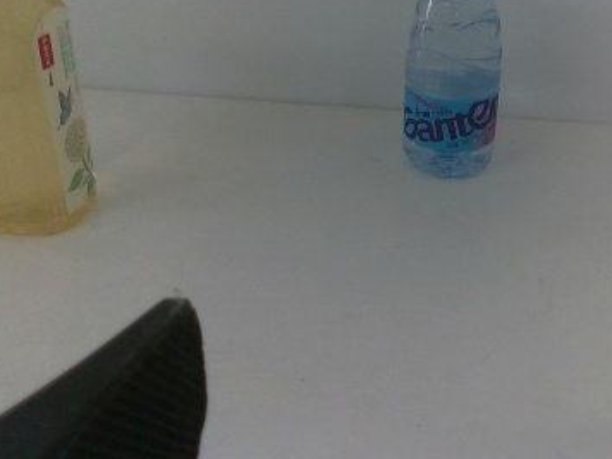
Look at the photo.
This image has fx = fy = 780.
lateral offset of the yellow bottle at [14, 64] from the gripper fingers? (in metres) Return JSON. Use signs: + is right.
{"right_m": -0.207}
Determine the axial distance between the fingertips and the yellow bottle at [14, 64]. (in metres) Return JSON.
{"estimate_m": 0.293}
